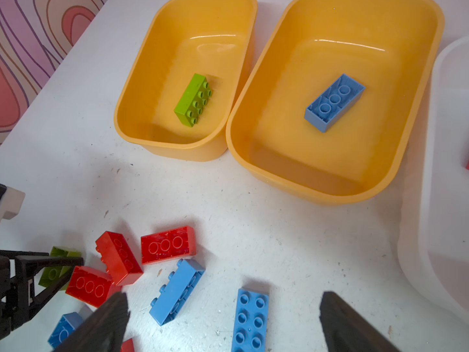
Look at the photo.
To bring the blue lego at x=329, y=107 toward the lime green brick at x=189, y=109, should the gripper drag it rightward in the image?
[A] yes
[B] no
B
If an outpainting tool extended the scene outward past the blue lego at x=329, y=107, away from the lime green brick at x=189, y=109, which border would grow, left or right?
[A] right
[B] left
A
